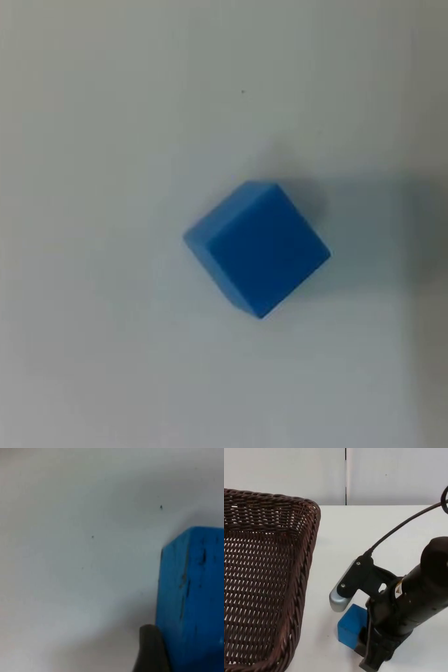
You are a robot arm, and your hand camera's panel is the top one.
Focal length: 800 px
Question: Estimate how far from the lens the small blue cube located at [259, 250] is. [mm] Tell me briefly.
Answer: Close to 244 mm.

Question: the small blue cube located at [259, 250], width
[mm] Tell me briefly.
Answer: 35 mm, roughly.

